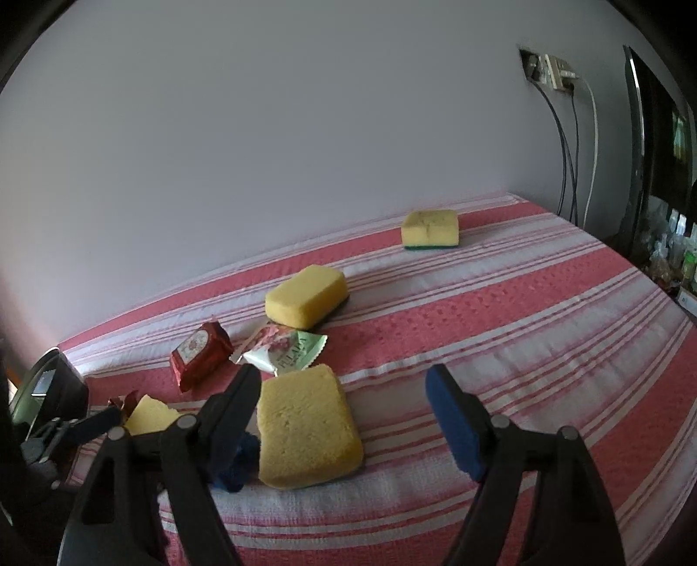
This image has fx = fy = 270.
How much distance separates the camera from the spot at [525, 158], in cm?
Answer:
Depth: 37.0 centimetres.
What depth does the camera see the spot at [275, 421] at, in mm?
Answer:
Around 136 millimetres.
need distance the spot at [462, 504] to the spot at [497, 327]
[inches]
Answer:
Close to 5.4 inches.
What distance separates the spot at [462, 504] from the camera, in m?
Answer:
Estimated at 0.097 metres.
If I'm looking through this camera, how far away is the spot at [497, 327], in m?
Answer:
Roughly 0.186 metres.
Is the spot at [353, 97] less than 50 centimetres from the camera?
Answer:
Yep.
